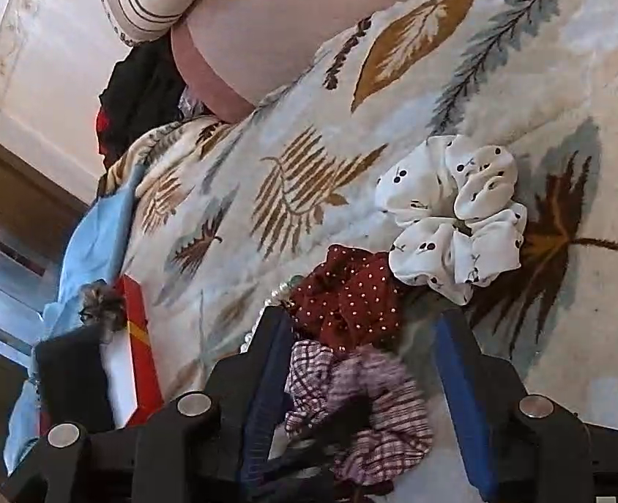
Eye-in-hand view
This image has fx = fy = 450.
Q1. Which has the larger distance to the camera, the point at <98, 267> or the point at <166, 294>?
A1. the point at <98, 267>

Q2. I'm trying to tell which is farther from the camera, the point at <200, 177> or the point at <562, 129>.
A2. the point at <200, 177>

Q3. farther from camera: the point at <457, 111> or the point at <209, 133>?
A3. the point at <209, 133>

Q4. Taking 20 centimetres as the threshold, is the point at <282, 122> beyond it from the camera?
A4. yep

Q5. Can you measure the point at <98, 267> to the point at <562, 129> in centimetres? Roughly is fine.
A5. 79 centimetres

